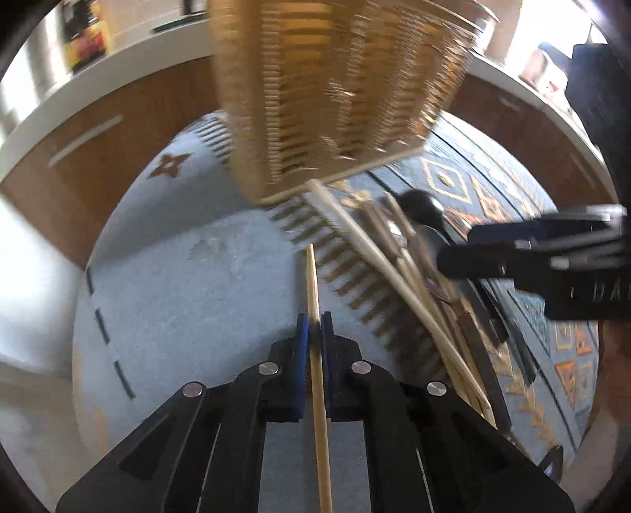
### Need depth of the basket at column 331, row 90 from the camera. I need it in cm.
10.0 cm.

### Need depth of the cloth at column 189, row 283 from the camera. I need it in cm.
13.1 cm.

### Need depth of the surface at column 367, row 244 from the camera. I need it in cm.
15.0 cm.

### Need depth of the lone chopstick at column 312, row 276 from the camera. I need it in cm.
13.6 cm.

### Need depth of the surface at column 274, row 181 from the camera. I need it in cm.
14.6 cm.

